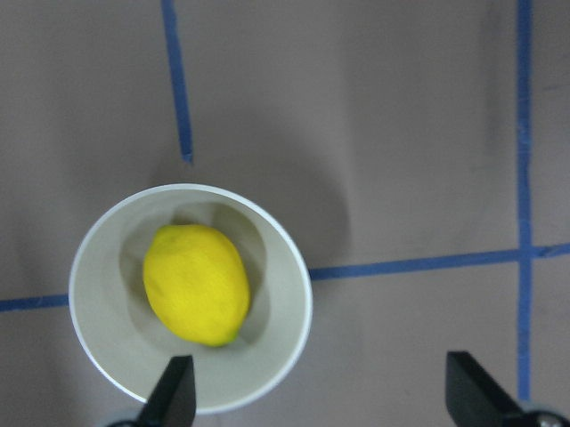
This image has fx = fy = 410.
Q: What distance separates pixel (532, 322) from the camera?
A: 32.1 cm
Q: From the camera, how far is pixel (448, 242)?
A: 31.1 cm
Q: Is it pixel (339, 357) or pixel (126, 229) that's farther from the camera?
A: Pixel (339, 357)
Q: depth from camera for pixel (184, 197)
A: 29.8 cm
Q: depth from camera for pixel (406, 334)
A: 32.7 cm
